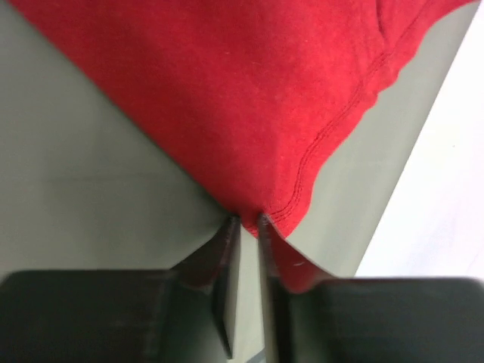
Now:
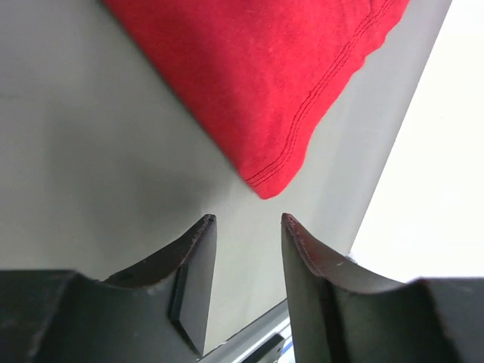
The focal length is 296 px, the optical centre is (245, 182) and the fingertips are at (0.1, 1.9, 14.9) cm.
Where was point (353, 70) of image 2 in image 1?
[366, 108]
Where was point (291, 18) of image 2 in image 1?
[302, 66]
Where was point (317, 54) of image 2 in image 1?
[327, 97]
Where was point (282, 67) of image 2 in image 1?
[289, 113]
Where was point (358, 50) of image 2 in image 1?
[371, 88]
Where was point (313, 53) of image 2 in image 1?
[324, 96]
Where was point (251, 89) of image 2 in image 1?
[254, 141]
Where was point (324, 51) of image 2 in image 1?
[336, 93]
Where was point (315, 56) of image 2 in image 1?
[326, 99]
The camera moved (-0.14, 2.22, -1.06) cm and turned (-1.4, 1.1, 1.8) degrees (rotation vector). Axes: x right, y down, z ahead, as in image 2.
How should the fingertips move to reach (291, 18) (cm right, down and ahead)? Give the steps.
In image 1: (302, 66)
Lens distortion: small
Corrected for the turn = (302, 66) rotated by (1.4, -1.1, -1.8) degrees = (293, 56)
Shift in y = 56 - 18 = 38 px
Pixels from centre = 56 - 182 = -126 px
Depth = (focal length * move down - pixels from centre * move ahead) / shift = (296 * 2.22 - (-126) * (-1.06)) / 38 = (657.12 - 133.56) / 38 = 523.56 / 38 = 13.8 cm
Right of the camera = (x - centre x) * depth / focal length = (291 - 245) * 13.8 / 296 = 2.1 cm
Down from the camera = (y - centre y) * depth / focal length = (18 - 182) * 13.8 / 296 = -7.6 cm
From the fingertips = (right, down, depth) - fingertips = (2.1, -7.6, 13.8) - (0.1, 1.9, 14.9) = (2.0, -9.5, -1.1) cm
Between the fingers? no
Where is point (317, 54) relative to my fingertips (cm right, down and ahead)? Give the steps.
In image 1: (327, 97)
Lens distortion: small
Corrected for the turn = (327, 97) rotated by (1.4, -1.1, -1.8) degrees = (319, 87)
Shift in y = 87 - 54 = 33 px
Pixels from centre = 87 - 182 = -95 px
Depth = (focal length * move down - pixels from centre * move ahead) / shift = (296 * 2.22 - (-95) * (-1.06)) / 33 = (657.12 - 100.7) / 33 = 556.42 / 33 = 16.9 cm
Right of the camera = (x - centre x) * depth / focal length = (317 - 245) * 16.9 / 296 = 4.1 cm
Down from the camera = (y - centre y) * depth / focal length = (54 - 182) * 16.9 / 296 = -7.3 cm
From the fingertips = (right, down, depth) - fingertips = (4.1, -7.3, 16.9) - (0.1, 1.9, 14.9) = (4.0, -9.2, 2.0) cm
Between the fingers? no
